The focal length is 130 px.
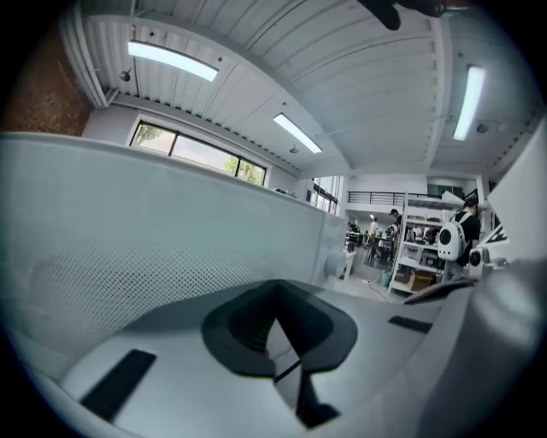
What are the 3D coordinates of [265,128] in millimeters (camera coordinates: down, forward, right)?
(-1910, 2437, -196)

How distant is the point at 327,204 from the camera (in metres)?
4.394

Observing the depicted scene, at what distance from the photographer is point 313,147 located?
225.8cm

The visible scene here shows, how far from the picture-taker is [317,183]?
460.7 cm

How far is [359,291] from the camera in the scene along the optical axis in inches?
76.13

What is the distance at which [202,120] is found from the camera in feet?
7.097

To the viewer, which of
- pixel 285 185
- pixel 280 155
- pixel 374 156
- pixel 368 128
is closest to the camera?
pixel 368 128

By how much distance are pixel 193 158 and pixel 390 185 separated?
574.1cm

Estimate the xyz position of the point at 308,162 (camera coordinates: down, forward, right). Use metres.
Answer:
(-1.711, 3.765, 1.042)

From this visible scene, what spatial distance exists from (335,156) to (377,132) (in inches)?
52.60

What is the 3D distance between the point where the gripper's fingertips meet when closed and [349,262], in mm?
1924

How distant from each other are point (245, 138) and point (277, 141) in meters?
0.795

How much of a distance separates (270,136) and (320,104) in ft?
4.612

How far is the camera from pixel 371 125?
1.646 m

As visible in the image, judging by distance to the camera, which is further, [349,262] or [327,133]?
[327,133]

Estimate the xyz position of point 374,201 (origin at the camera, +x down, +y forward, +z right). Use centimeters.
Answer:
(-55.6, 369.5, 337.2)

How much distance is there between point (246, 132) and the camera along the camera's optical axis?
103.34 inches

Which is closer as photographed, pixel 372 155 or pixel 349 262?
pixel 349 262

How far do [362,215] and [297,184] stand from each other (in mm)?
2555

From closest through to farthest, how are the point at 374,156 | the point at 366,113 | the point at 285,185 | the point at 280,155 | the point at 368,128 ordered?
the point at 366,113 < the point at 368,128 < the point at 374,156 < the point at 280,155 < the point at 285,185

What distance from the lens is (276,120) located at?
1.682 metres

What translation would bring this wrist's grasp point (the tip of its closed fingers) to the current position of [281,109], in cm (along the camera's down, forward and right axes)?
(-191.9, 171.3, 11.3)

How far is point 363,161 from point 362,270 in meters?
2.792

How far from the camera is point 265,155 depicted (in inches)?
133.61

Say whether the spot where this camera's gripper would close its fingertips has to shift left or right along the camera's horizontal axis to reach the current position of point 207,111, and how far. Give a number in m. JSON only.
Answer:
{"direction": "left", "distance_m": 1.340}

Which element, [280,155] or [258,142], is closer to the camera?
[258,142]

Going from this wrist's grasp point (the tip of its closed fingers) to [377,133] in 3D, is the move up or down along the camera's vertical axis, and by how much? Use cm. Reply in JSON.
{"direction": "up", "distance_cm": 163.7}
